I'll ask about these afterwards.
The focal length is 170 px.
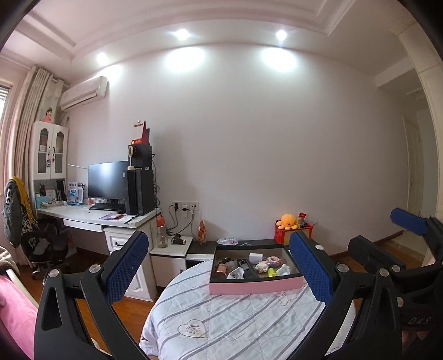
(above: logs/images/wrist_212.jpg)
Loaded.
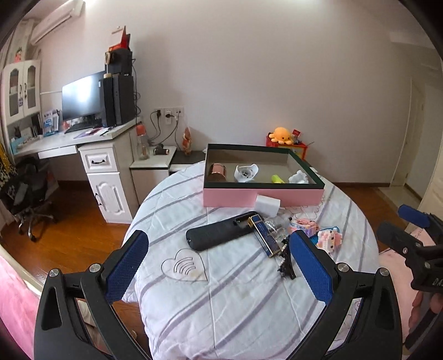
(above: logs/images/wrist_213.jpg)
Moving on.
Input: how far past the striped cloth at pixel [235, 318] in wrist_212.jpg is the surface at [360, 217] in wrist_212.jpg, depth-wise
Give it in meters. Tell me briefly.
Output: Close to 1.21 m.
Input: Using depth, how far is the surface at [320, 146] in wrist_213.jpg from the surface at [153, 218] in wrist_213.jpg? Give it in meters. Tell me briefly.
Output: Estimated: 1.76 m.
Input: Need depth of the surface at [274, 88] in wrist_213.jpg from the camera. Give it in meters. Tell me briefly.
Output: Roughly 1.23 m.
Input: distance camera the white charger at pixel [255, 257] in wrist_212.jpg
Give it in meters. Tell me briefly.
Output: About 0.57 m from the camera.
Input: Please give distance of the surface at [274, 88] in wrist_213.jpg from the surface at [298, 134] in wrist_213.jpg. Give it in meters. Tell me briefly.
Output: approx 0.47 m
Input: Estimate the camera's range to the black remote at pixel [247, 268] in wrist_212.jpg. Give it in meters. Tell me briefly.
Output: 0.51 m.
